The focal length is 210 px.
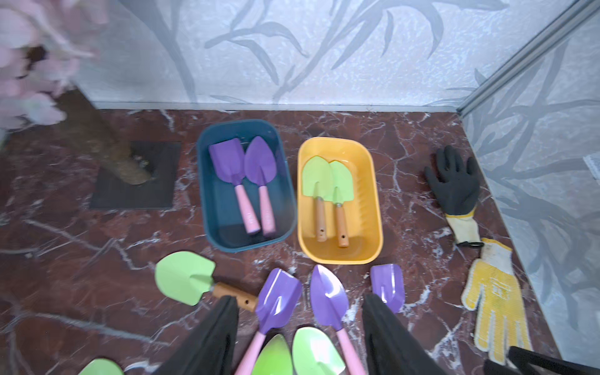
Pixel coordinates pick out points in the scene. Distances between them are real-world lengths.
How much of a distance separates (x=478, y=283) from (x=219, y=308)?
598mm

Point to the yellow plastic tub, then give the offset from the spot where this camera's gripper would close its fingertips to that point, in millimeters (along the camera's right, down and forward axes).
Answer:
(363, 208), offset (146, -4, 380)

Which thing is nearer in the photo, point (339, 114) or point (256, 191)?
point (256, 191)

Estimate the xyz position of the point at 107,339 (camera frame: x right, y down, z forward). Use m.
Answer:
(-0.308, 0.231, 0.338)

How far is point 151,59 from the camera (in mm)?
428

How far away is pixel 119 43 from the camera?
39.3cm

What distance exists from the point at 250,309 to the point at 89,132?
13.51 inches

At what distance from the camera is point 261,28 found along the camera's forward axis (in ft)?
1.333

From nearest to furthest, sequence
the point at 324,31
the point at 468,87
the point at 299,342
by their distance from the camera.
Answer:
1. the point at 299,342
2. the point at 324,31
3. the point at 468,87

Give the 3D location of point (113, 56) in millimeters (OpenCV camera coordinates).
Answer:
(-364, -240, 411)

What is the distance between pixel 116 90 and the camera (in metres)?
0.475

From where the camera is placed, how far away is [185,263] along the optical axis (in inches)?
15.32

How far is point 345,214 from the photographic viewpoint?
47.6cm

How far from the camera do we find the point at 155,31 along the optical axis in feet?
1.262

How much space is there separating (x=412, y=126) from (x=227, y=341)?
673 mm

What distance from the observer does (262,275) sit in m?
0.407

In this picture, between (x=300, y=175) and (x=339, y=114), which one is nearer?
(x=300, y=175)

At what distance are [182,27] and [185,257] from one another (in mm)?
398

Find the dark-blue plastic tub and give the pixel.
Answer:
(215,224)
